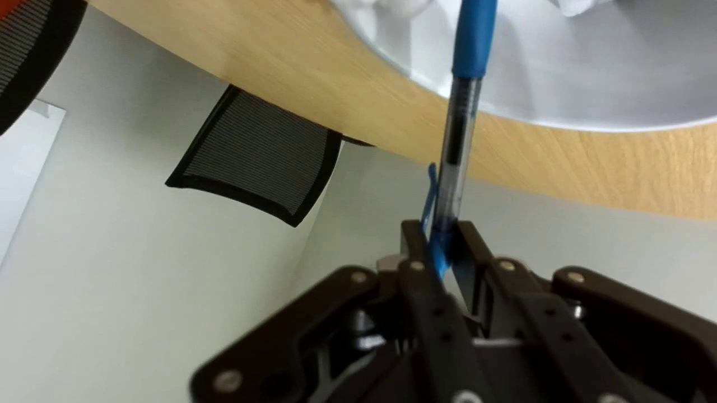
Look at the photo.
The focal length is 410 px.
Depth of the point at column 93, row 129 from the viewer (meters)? Approximately 1.343 meters
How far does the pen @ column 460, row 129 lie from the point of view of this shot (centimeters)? Approximately 14.6 centimeters
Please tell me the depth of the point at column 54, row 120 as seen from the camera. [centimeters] Approximately 126.0 centimeters
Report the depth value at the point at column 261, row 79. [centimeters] Approximately 60.7 centimeters
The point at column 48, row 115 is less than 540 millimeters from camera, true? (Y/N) N
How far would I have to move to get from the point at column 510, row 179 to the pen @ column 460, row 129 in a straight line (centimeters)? Approximately 55.0 centimeters
